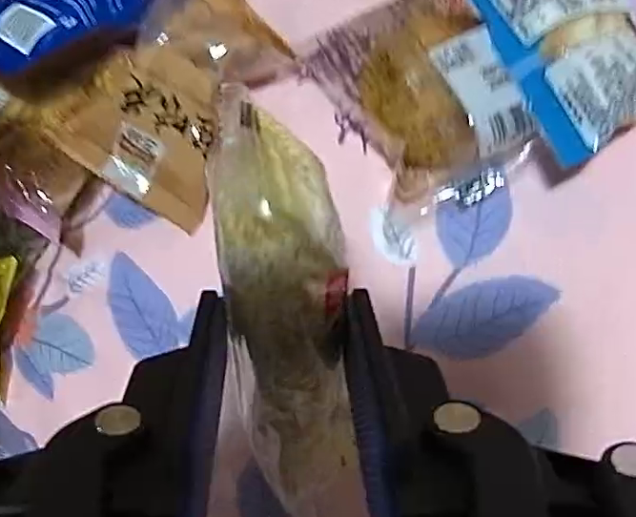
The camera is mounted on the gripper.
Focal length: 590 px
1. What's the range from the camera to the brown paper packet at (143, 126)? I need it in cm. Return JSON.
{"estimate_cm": 20.5}
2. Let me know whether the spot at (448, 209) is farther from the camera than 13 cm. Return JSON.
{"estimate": true}
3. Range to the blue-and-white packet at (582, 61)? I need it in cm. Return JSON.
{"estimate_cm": 16.4}
